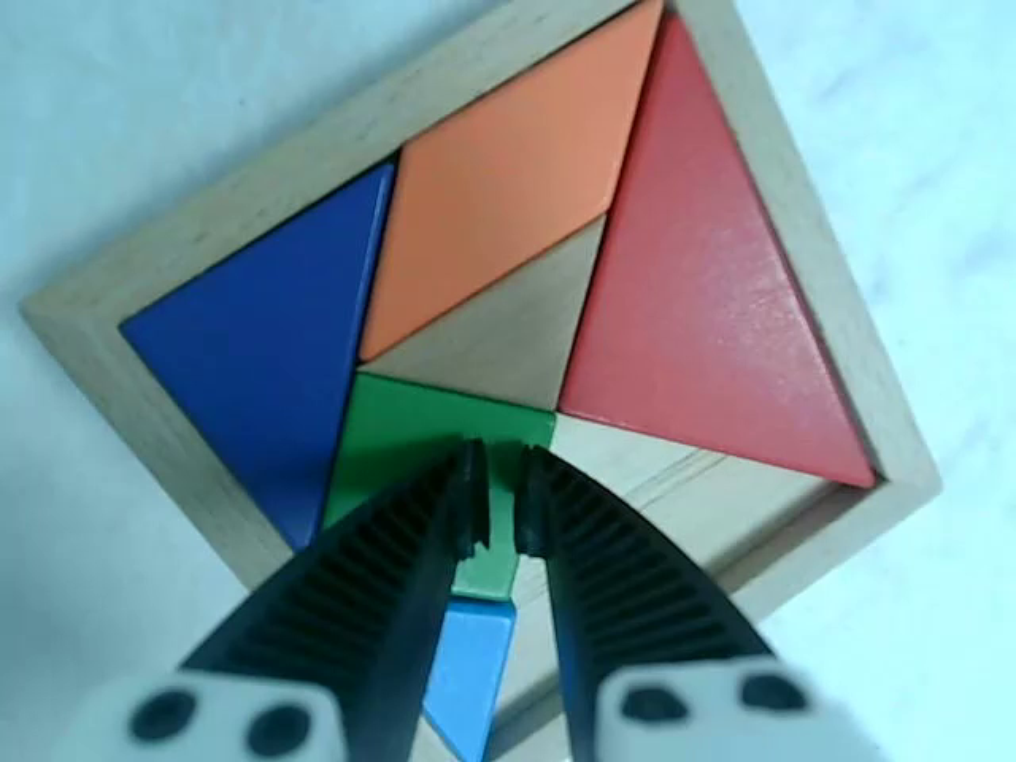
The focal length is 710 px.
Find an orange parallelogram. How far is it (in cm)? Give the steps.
Position in the image: (508, 177)
Edges: (465, 108), (551, 245)
Size in the image = sqrt((551 - 465)**2 + (245 - 108)**2) = 162 px
Real size ~ 2.6 cm
Depth = focal length * real size / size in the image = 710 * 2.6 / 162 = 11.4 cm
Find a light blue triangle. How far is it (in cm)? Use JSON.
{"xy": [469, 658], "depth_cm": 13.0}
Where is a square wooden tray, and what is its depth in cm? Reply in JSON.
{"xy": [240, 177], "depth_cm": 10.9}
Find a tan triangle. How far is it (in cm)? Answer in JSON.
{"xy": [494, 340], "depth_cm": 12.1}
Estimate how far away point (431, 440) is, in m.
0.121
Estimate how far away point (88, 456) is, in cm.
12.0
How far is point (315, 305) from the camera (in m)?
0.114
